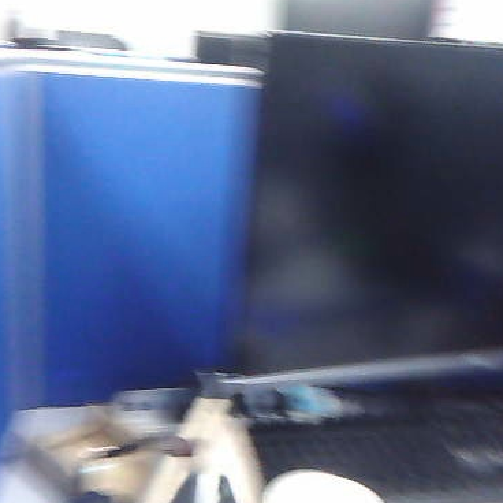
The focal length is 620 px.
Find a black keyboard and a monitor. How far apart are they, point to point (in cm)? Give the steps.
Black keyboard: at (429, 458), depth ≈ 71.6 cm
Monitor: at (457, 198), depth ≈ 67.5 cm
Offset in the image plane ≈ 29.7 cm
Depth offset = 71.6 − 67.5 = 4.1 cm
Total distance = √(offset in the image plane² + depth offset²) = √(29.7² + 4.1²) = 30.0 cm
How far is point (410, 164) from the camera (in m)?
0.64
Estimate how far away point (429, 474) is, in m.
0.69
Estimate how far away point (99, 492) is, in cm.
61.4
